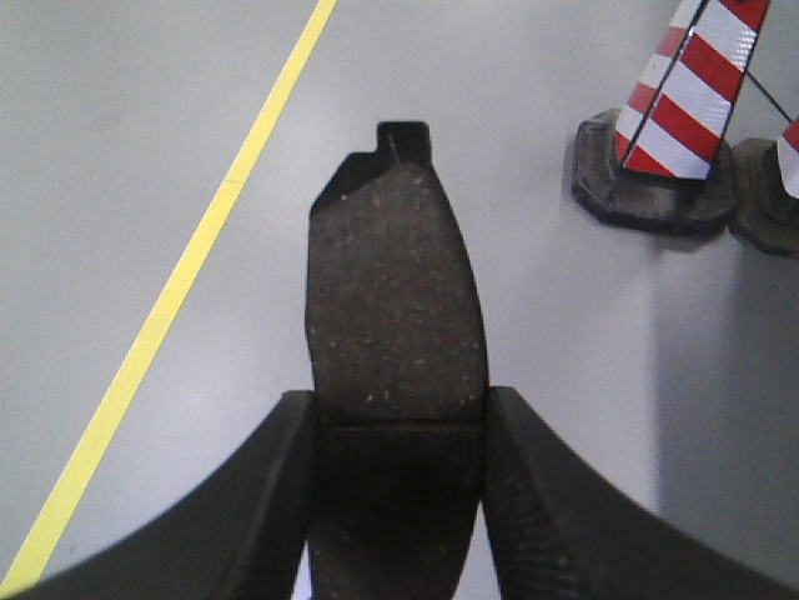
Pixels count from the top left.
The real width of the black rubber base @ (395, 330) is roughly 32 mm.
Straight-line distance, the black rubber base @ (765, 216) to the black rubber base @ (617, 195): 343 mm.
